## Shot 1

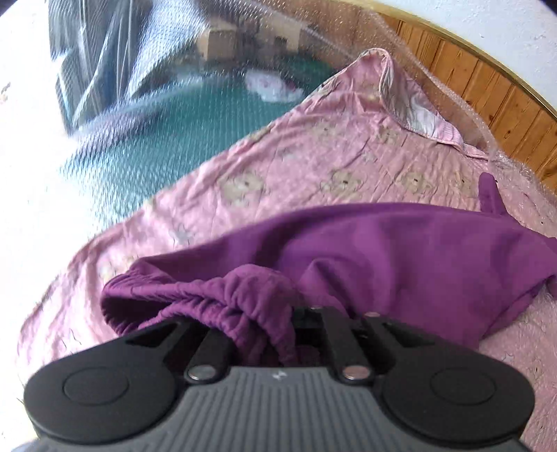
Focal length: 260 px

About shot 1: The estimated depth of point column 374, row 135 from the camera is 16.2 inches.
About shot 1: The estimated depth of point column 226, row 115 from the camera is 15.8 inches.
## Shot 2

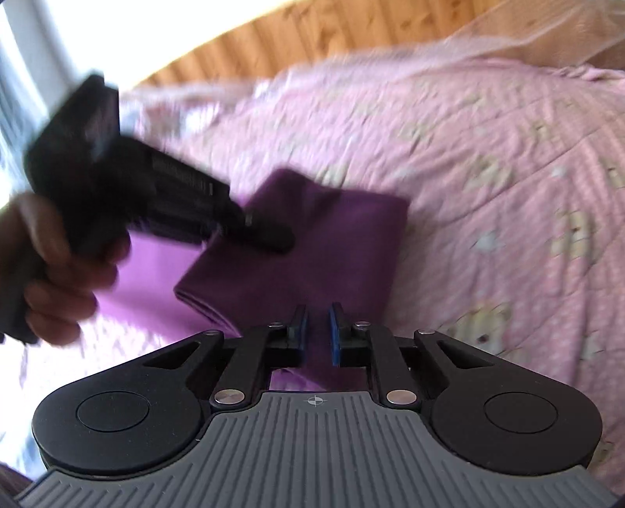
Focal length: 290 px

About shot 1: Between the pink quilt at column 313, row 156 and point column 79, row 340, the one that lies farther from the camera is the pink quilt at column 313, row 156.
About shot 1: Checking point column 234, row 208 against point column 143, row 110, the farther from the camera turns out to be point column 143, row 110.
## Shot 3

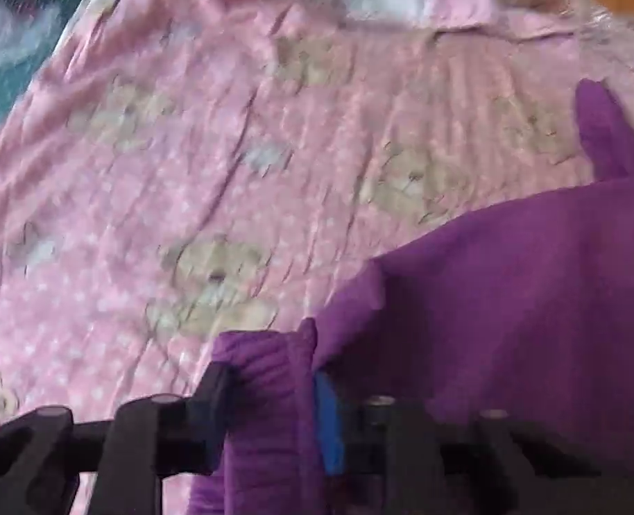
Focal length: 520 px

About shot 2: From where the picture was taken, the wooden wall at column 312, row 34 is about 17.8 inches away.
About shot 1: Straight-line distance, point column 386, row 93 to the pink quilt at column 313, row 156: 8.0 inches.
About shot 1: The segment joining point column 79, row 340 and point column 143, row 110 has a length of 15.3 inches.
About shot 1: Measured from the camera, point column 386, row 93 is 15.3 inches away.
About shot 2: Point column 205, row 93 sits 24.1 inches from the camera.
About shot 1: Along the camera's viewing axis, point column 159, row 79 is 16.3 inches out.
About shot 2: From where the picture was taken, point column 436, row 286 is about 8.9 inches away.
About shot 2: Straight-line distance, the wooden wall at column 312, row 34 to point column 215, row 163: 13.0 inches.
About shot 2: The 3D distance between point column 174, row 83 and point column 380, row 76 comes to 21.2 inches.
